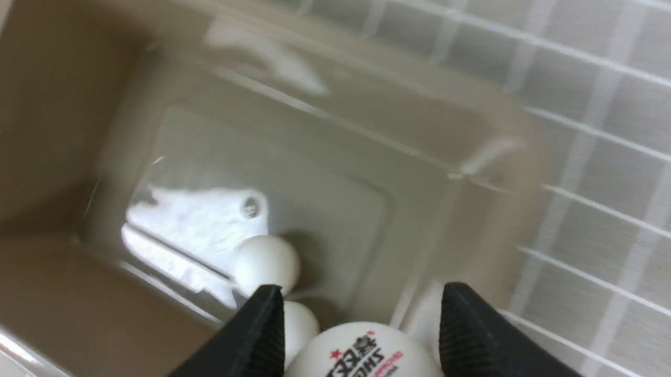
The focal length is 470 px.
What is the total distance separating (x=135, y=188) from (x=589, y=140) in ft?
0.978

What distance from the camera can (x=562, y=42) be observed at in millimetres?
280

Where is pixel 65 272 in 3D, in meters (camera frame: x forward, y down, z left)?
(0.319, 0.050, 0.186)

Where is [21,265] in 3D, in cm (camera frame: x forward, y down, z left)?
(30.7, 4.4, 20.8)

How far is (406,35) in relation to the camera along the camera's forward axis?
0.302 metres

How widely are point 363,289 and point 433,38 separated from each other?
16.3cm

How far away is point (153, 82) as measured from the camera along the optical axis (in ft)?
1.113

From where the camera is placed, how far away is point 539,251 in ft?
0.911

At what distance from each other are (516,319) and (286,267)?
13.8 centimetres

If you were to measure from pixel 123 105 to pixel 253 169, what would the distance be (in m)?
0.110

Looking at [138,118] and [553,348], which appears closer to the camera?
[553,348]

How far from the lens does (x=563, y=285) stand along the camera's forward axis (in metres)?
0.274

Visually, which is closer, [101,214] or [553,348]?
[553,348]

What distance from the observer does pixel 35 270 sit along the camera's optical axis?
0.309m

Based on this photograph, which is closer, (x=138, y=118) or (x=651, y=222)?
(x=651, y=222)

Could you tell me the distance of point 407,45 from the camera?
302 millimetres

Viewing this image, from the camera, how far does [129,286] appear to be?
329 mm

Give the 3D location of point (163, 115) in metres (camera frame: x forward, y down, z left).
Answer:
(0.337, -0.057, 0.128)

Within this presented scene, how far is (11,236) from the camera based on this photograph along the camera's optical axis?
30.7 centimetres

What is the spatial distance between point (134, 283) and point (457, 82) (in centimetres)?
25.7

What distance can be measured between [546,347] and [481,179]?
103 millimetres
